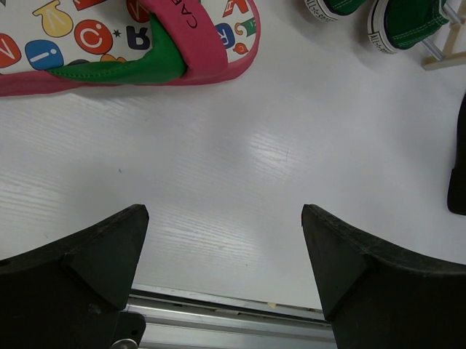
If the multicoloured lettered insole and the green sneaker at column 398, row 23 swapped places, on which side of the multicoloured lettered insole would the green sneaker then be in the image, left or right? -> left
If you reflected this image in a mirror held along its bottom edge, would the reflection show the flip-flop to the left or right of the green sneaker? -> left
Suppose a robot drags the multicoloured lettered insole a little to the left. Relative to the image, is that toward the centre or away from the centre? -> away from the centre
